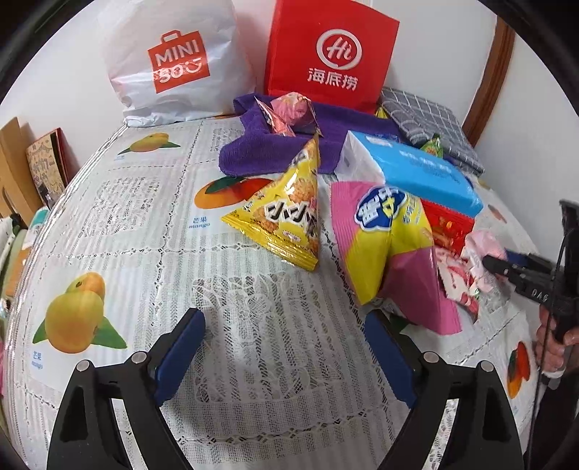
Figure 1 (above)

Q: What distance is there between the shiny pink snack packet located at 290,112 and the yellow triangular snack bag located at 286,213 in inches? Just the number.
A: 8.0
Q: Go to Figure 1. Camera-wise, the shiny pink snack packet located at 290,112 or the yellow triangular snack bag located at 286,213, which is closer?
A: yellow triangular snack bag
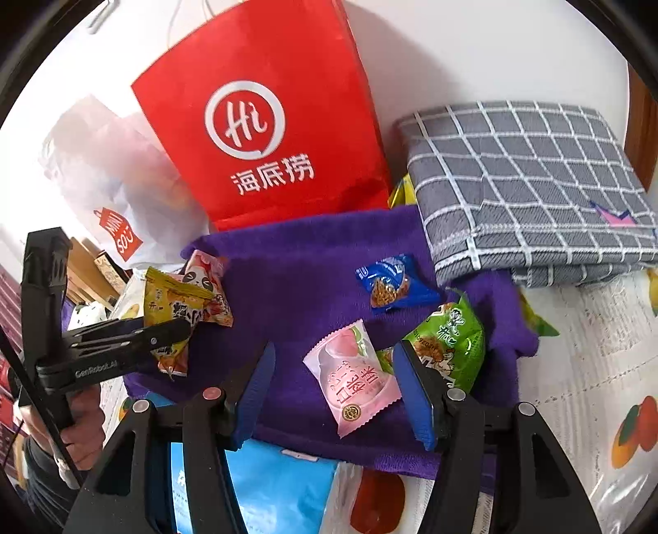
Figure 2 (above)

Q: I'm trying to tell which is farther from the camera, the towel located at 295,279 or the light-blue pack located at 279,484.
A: towel
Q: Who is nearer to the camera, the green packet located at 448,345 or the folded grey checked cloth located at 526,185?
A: green packet
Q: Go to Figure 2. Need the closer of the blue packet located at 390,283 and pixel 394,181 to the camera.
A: blue packet located at 390,283
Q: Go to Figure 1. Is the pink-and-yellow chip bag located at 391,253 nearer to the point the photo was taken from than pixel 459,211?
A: Yes.
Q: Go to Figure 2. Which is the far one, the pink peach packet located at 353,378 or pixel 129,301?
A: pixel 129,301
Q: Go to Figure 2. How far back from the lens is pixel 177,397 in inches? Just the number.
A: 6.5
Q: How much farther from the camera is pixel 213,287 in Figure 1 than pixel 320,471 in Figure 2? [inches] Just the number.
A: 1.6
